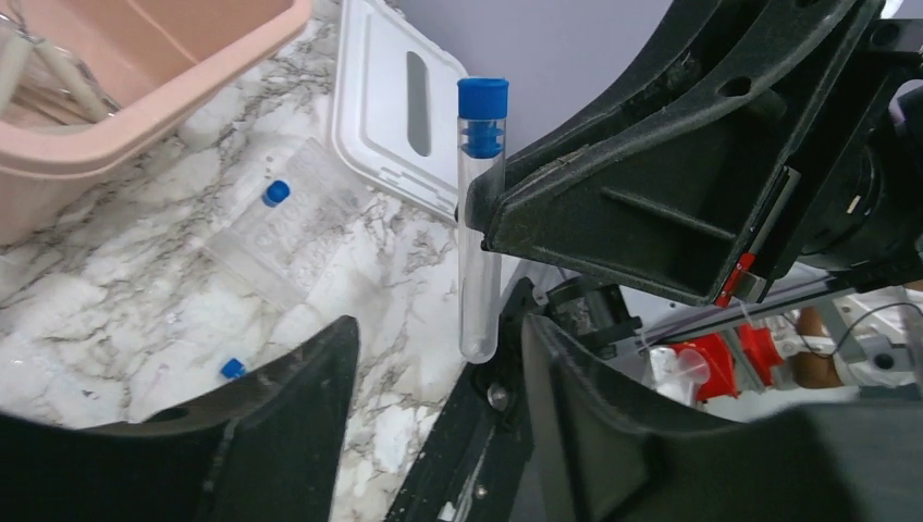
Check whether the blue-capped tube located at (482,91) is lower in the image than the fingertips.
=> No.
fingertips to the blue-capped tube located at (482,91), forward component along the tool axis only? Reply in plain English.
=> Roughly 2.4 centimeters ahead of the tips.
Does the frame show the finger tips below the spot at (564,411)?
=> No.
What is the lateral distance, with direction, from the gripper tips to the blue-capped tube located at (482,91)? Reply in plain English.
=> 1.1 centimeters right or so.
